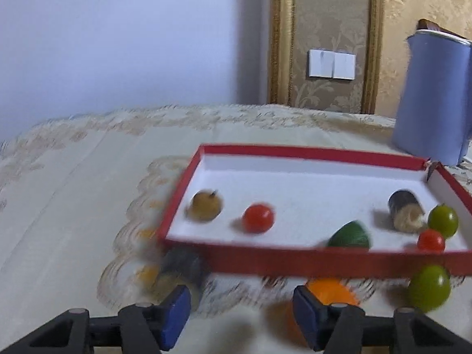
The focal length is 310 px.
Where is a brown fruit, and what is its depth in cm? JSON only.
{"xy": [205, 205], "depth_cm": 26.9}
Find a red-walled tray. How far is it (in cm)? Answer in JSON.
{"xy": [353, 263], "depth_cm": 20.9}
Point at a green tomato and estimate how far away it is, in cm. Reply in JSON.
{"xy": [443, 220], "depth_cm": 24.9}
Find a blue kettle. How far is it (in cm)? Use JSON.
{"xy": [436, 100], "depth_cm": 39.6}
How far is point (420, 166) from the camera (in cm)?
35.4
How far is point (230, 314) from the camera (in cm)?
19.5
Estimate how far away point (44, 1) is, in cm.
60.4
